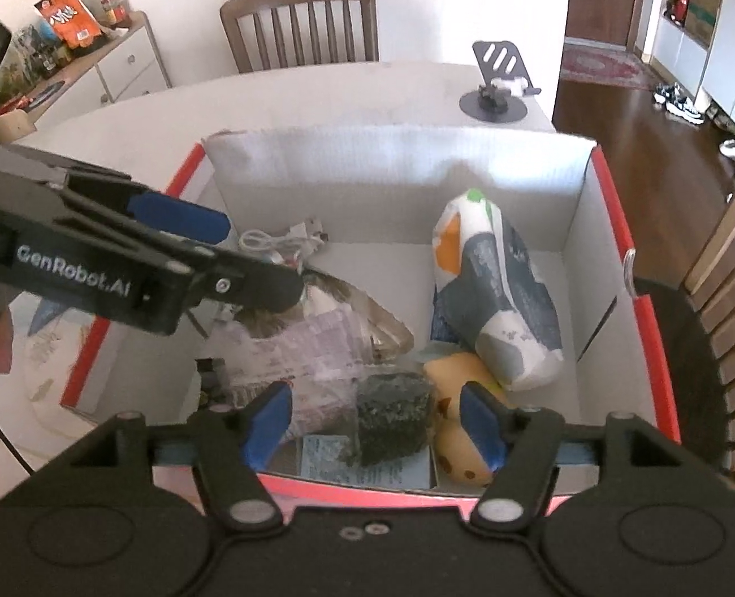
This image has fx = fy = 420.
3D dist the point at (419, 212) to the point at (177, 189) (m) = 0.18
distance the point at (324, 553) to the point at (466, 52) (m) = 1.35
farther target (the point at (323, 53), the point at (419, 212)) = point at (323, 53)
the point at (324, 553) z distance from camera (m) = 0.05
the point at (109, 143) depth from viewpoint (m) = 0.53
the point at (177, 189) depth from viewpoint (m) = 0.26
